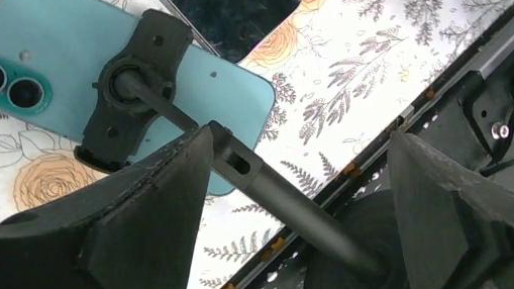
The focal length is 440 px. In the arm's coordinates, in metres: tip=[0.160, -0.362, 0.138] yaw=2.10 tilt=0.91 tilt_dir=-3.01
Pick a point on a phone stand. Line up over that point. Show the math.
Phone stand: at (280, 188)
Where the gripper would land: (221, 112)
Error right in the picture ≈ 0.011 m
Error up in the picture ≈ -0.030 m
Picture right, in the arm's axes = (cos(yaw), sin(yaw)) = (cos(2.10), sin(2.10)) = (-0.505, 0.863)
Picture up, in the arm's axes = (-sin(yaw), cos(yaw)) = (-0.863, -0.505)
Move = error right × picture right + error up × picture up = 0.011 × (-0.505, 0.863) + (-0.030) × (-0.863, -0.505) = (0.020, 0.025) m
New position = tip + move = (0.160, -0.362) + (0.020, 0.025) = (0.180, -0.337) m
Length of the move = √(0.020² + 0.025²) = 0.032 m
Lined up to begin with (within 0.02 m)? 0.032 ≥ 0.02, so no
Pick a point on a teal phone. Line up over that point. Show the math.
Teal phone: at (59, 58)
Where the gripper would land: (221, 112)
Error right in the picture ≈ -0.079 m
Error up in the picture ≈ 0.030 m
Picture right, in the arm's axes = (cos(yaw), sin(yaw)) = (cos(2.10), sin(2.10)) = (-0.505, 0.863)
Picture up, in the arm's axes = (-sin(yaw), cos(yaw)) = (-0.863, -0.505)
Move = error right × picture right + error up × picture up = -0.079 × (-0.505, 0.863) + 0.030 × (-0.863, -0.505) = (0.014, -0.083) m
New position = tip + move = (0.160, -0.362) + (0.014, -0.083) = (0.174, -0.445) m
Length of the move = √(0.014² + (-0.083)²) = 0.084 m
Lined up to begin with (within 0.02 m)? 0.084 ≥ 0.02, so no
